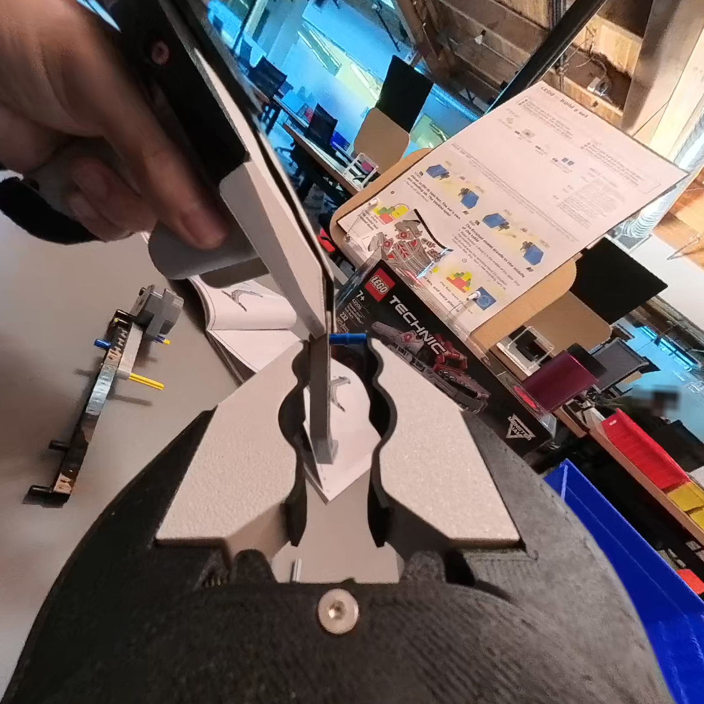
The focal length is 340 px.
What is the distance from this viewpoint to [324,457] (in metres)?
0.144

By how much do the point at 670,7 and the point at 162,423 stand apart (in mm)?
3917

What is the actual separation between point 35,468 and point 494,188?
629 mm

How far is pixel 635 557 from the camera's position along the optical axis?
42.9 centimetres

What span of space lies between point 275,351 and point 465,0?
708.2 centimetres

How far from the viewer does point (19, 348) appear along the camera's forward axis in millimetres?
202

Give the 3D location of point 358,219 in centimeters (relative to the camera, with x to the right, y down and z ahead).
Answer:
(0.7, -21.5, 57.8)

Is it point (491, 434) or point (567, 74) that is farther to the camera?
point (567, 74)

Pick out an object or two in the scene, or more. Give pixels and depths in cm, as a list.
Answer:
- instruction board [503,212]: 54.2 cm
- part-built long assembly [106,384]: 20.2 cm
- thin grey beam [320,410]: 14.0 cm

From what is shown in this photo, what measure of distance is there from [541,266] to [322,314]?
0.473 m

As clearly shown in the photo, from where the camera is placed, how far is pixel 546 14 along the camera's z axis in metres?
4.469

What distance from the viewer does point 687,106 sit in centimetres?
326.7

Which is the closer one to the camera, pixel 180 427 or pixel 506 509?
pixel 506 509

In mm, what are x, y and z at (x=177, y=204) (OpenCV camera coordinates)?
(-62, -51, 121)

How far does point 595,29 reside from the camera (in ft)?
13.774

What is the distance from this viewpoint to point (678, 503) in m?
1.406

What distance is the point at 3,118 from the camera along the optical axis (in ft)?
0.418

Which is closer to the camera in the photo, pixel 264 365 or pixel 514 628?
pixel 514 628
